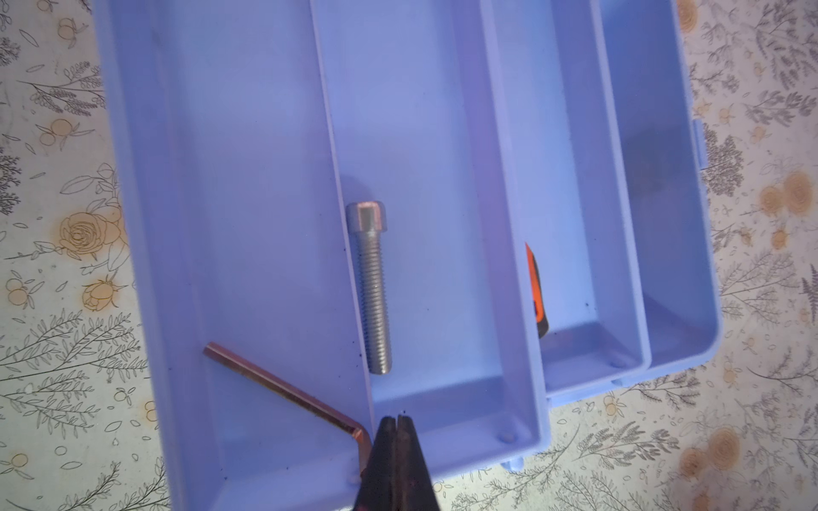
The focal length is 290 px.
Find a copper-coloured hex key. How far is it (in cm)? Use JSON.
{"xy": [217, 352], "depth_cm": 10.0}
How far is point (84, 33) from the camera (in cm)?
19.5
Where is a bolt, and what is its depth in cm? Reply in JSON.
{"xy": [364, 213], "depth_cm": 10.1}
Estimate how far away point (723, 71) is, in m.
0.289
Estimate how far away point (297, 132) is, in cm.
10.7
